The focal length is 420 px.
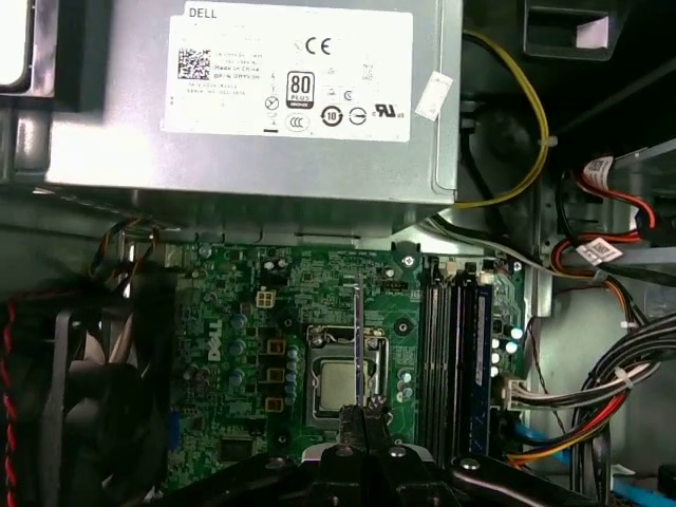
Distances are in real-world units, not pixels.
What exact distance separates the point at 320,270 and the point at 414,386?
97 mm

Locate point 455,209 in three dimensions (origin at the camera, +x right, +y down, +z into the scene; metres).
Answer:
(0.081, -0.034, 0.286)

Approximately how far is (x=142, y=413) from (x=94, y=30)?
0.514ft

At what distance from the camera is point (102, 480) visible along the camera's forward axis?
0.548 ft

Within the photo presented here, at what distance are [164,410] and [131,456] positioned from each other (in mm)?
30

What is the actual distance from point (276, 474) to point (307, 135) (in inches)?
3.79

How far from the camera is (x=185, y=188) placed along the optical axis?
0.13m

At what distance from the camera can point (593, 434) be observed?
0.735 ft

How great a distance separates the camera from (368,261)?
0.902 feet

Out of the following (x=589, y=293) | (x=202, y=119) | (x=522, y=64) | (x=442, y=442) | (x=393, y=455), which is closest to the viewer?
(x=393, y=455)

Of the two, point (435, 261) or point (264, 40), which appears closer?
point (264, 40)

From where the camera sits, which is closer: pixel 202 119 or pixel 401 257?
pixel 202 119

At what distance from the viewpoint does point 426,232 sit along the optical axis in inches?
11.27

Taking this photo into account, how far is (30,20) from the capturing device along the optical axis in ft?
0.39

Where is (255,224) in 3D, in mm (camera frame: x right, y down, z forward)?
(-45, -19, 231)

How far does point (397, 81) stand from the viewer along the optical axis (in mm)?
134

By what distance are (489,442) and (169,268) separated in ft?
0.72

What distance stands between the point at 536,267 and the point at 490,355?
2.63 inches

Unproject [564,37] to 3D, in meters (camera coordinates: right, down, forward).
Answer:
(0.080, -0.078, 0.145)

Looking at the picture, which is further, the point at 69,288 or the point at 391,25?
the point at 69,288

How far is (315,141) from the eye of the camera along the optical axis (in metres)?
0.13

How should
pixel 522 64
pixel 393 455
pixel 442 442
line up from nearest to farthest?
pixel 393 455 < pixel 522 64 < pixel 442 442

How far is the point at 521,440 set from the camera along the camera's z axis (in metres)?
0.24
